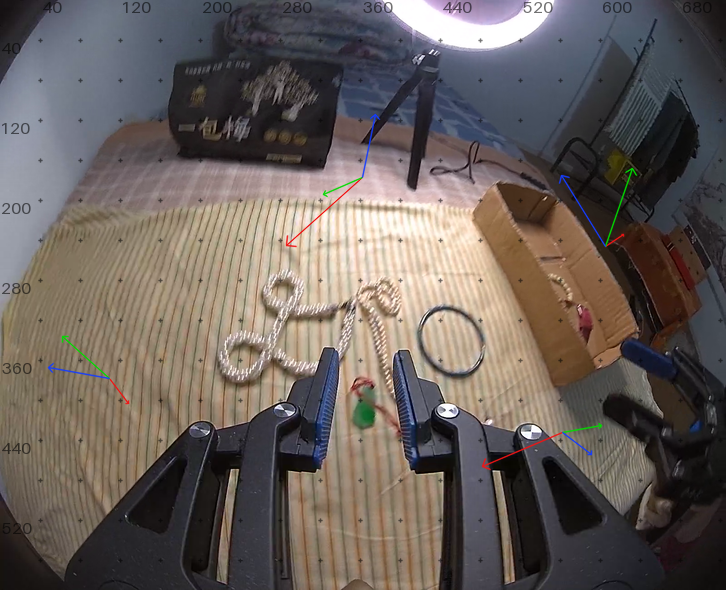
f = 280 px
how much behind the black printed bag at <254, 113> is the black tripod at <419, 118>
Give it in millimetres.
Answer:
approx. 45 mm
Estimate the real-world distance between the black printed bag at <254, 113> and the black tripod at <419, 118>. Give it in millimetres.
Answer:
approx. 218 mm
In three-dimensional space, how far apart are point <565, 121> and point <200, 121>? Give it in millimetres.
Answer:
approx. 2361 mm
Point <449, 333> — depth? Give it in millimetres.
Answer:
approx. 250 mm
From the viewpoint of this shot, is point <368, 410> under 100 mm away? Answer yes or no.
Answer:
no
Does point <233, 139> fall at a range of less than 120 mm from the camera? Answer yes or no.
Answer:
no
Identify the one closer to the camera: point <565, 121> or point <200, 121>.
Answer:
point <200, 121>
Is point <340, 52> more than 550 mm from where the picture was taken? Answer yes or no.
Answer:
yes
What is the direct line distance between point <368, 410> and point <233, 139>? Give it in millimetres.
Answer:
approx. 351 mm
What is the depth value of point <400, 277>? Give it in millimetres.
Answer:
approx. 275 mm
